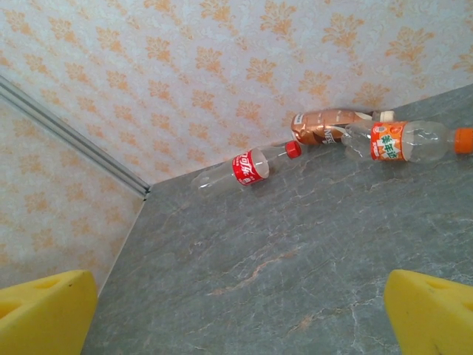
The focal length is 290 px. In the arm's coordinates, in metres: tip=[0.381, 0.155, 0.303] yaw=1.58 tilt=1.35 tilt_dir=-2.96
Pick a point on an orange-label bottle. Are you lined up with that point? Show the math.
Orange-label bottle: pixel (403, 142)
Going straight down, the gripper lands: below the picture
Gap right in the picture: about 0.094 m
Gap up in the picture: about 0.259 m
Picture right, in the arm's axes = (cos(yaw), sin(yaw)) = (cos(1.58), sin(1.58)) = (-0.009, 1.000)
Picture up, in the arm's axes = (-sin(yaw), cos(yaw)) = (-1.000, -0.009)
Move = gap right * picture right + gap up * picture up = 0.094 * (-0.009, 1.000) + 0.259 * (-1.000, -0.009) = (-0.260, 0.092) m
Target = tip + move = (0.381, 0.155) + (-0.260, 0.092) = (0.121, 0.247) m
Length of the move = sqrt((-0.260)^2 + 0.092^2) = 0.276 m
Lined up (within 0.02 m)? 0.276 >= 0.02, so no
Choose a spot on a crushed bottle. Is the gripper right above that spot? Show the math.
Crushed bottle: pixel (325, 126)
Going straight down, the gripper lands: below the picture
Gap right in the picture: about 0.012 m
Gap up in the picture: about 0.368 m
Picture right, in the arm's axes = (cos(yaw), sin(yaw)) = (cos(1.58), sin(1.58)) = (-0.009, 1.000)
Picture up, in the arm's axes = (-sin(yaw), cos(yaw)) = (-1.000, -0.009)
Move = gap right * picture right + gap up * picture up = 0.012 * (-0.009, 1.000) + 0.368 * (-1.000, -0.009) = (-0.368, 0.009) m
Target = tip + move = (0.381, 0.155) + (-0.368, 0.009) = (0.013, 0.164) m
Length of the move = sqrt((-0.368)^2 + 0.009^2) = 0.368 m
Lined up (within 0.02 m)? 0.368 >= 0.02, so no
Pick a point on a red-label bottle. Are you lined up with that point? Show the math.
Red-label bottle: pixel (247, 166)
Going straight down, the gripper lands: below the picture
Gap right in the picture: about -0.142 m
Gap up in the picture: about 0.365 m
Picture right, in the arm's axes = (cos(yaw), sin(yaw)) = (cos(1.58), sin(1.58)) = (-0.009, 1.000)
Picture up, in the arm's axes = (-sin(yaw), cos(yaw)) = (-1.000, -0.009)
Move = gap right * picture right + gap up * picture up = -0.142 * (-0.009, 1.000) + 0.365 * (-1.000, -0.009) = (-0.364, -0.145) m
Target = tip + move = (0.381, 0.155) + (-0.364, -0.145) = (0.017, 0.010) m
Length of the move = sqrt((-0.364)^2 + (-0.145)^2) = 0.392 m
Lined up (within 0.02 m)? 0.392 >= 0.02, so no
